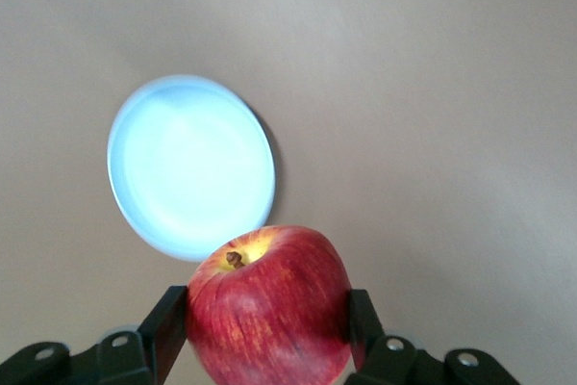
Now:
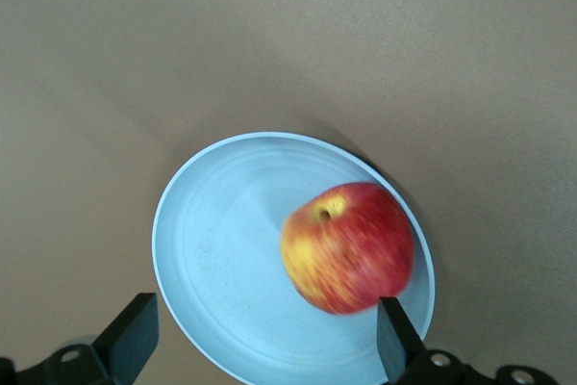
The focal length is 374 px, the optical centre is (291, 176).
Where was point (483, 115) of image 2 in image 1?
[303, 76]
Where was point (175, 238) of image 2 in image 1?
[124, 154]
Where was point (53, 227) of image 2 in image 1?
[35, 156]
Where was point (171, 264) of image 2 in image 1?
[120, 172]
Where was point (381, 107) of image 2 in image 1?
[250, 70]
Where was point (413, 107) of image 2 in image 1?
[267, 71]
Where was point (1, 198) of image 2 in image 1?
out of view
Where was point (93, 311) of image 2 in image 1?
[60, 220]
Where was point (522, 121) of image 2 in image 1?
[322, 79]
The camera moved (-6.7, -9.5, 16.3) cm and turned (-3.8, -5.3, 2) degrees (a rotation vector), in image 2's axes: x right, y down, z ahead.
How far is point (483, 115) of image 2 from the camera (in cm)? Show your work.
Same point in image 1: (303, 76)
Lens distortion: small
Without the rotation = (303, 76) rotated by (3.8, 5.3, -2) degrees = (334, 47)
Shift in x = 334 - 483 = -149 px
Pixels from centre = 334 - 291 = 43 px
Depth = (focal length · move right - pixels from centre · move ahead) / shift = (374 · (-6.7) - 43 · 16.3) / (-149) = (-2505.8 - 700.9) / (-149) = -3206.7 / (-149) = 21.5 cm
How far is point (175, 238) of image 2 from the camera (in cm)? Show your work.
Same point in image 1: (124, 154)
Lens distortion: small
Without the rotation = (124, 154) rotated by (3.8, 5.3, -2) degrees = (162, 135)
Shift in y = 135 - 238 = -103 px
Pixels from centre = 135 - 176 = -41 px
Depth = (focal length · move down - pixels from centre · move ahead) / shift = (374 · (-9.5) - (-41) · 16.3) / (-103) = (-3553 - (-668.3)) / (-103) = -2884.7 / (-103) = 28.0 cm
